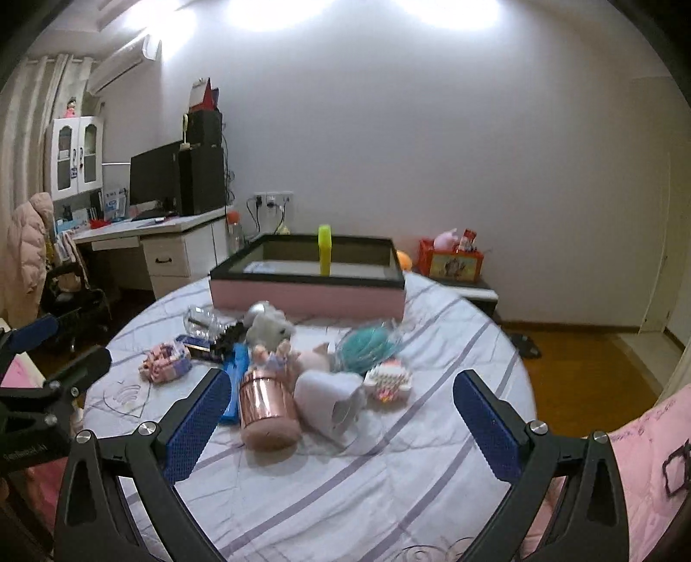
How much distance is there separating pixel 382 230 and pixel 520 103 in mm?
1214

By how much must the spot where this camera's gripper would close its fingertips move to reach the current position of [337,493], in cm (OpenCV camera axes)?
(-0.3, 9.5, 1.2)

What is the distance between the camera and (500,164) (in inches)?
46.27

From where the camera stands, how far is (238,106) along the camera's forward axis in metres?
1.19

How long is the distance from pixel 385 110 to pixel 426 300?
4.060 feet

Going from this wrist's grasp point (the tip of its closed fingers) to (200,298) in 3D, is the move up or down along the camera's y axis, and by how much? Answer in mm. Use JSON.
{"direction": "up", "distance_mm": 32}

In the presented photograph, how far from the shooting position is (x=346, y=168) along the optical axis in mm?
1312

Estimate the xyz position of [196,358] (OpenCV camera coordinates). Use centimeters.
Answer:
(-16.2, 7.0, 26.4)

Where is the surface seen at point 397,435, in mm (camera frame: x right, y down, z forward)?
(46, 111, 189)

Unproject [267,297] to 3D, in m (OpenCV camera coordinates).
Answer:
(-0.100, 0.002, 0.355)

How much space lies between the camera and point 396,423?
0.20 metres

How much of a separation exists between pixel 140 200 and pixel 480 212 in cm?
213.3

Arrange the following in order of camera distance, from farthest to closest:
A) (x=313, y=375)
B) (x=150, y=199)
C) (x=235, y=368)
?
(x=150, y=199) → (x=235, y=368) → (x=313, y=375)

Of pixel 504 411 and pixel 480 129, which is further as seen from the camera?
pixel 480 129

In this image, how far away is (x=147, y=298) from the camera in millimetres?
1839

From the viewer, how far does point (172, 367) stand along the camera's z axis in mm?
224

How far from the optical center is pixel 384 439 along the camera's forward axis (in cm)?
18.5

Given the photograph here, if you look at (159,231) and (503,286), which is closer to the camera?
(159,231)

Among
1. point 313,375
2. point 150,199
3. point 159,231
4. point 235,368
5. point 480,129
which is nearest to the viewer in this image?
point 313,375

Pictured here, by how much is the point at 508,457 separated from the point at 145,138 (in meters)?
2.26

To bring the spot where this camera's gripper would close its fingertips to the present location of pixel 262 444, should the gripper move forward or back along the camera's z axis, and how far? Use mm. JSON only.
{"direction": "forward", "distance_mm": 39}

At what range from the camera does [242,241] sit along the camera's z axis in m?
1.45

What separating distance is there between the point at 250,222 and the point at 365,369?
1.45 metres

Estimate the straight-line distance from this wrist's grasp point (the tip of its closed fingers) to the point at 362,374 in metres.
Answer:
0.13

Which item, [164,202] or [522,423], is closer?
[522,423]

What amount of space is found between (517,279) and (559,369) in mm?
648

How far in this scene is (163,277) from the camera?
43.43 inches
